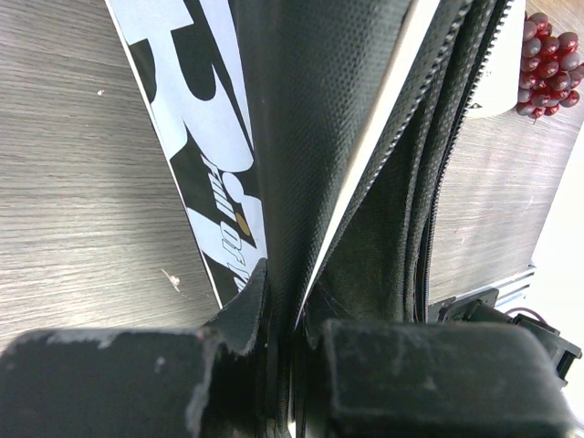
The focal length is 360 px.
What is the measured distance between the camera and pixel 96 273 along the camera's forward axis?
214 millimetres

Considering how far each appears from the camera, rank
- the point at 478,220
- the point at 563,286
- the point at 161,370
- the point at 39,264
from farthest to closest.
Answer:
1. the point at 563,286
2. the point at 478,220
3. the point at 39,264
4. the point at 161,370

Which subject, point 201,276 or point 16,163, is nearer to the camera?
point 16,163

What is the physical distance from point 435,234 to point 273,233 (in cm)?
40.9

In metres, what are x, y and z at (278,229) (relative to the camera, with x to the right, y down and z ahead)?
(-0.004, 0.002, 0.093)

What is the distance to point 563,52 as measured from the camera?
0.395 metres

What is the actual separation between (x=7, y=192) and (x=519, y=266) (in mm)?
831

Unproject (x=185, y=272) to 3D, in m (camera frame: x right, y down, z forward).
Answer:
(-0.076, 0.036, 0.252)

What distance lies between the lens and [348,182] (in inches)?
3.33

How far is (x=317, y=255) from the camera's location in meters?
0.092

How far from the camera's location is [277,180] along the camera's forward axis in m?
0.089

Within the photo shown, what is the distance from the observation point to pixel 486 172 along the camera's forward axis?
1.612 feet

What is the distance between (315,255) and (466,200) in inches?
17.87

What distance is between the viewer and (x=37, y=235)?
0.621ft

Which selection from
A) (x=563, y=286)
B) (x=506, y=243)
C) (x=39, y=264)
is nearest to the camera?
(x=39, y=264)

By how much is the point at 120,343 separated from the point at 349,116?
0.061 m

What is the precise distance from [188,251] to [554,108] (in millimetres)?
500

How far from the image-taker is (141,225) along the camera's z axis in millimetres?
222

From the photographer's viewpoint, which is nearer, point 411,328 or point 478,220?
point 411,328

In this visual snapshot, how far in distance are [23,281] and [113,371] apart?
0.678ft

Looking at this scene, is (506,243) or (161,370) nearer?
(161,370)

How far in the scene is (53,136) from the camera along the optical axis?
179mm

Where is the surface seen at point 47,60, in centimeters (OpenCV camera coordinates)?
(-11.7, -7.6, 16.9)
